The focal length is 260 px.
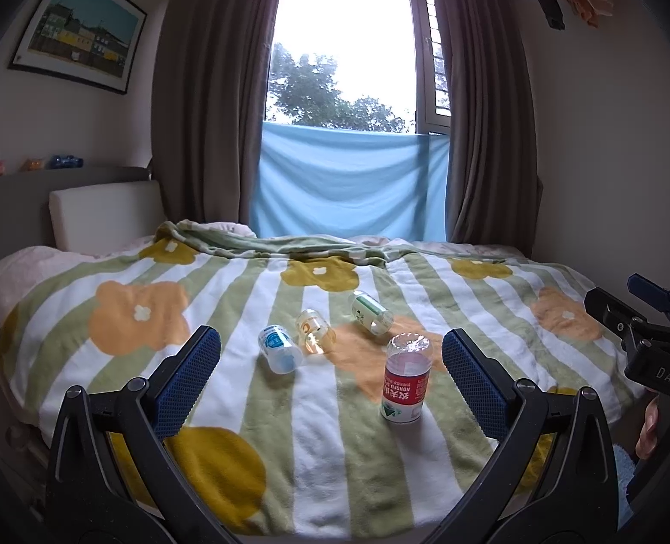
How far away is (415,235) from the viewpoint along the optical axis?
1456 millimetres

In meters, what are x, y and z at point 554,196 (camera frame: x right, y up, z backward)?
(1.184, 0.378, -1.015)

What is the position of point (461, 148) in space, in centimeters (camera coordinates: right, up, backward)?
(65.7, 62.4, -114.5)

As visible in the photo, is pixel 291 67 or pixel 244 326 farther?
pixel 291 67

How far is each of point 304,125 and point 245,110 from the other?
34.8 centimetres

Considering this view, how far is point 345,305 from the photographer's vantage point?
2.193 ft

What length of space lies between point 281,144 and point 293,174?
18.1 centimetres

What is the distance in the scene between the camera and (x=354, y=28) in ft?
3.434

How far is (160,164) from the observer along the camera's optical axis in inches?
40.99

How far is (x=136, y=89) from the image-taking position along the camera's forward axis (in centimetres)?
79.6

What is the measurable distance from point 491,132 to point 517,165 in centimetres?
25.0

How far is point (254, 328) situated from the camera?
54.5cm

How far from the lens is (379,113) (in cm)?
125.8

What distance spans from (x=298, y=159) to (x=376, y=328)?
3.458 feet

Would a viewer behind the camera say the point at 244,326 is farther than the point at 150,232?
No

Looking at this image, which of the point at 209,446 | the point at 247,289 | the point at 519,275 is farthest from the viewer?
the point at 519,275

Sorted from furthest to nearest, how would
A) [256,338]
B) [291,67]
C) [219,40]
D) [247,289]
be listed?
[291,67] → [219,40] → [247,289] → [256,338]

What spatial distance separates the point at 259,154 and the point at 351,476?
129.9 cm

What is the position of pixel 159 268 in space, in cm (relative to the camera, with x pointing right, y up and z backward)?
(-51.5, 0.2, -65.4)

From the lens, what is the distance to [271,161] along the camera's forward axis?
4.169 ft

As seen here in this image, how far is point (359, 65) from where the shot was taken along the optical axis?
1145 mm

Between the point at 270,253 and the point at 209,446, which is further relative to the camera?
the point at 270,253

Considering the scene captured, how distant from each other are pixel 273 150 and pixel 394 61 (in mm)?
890
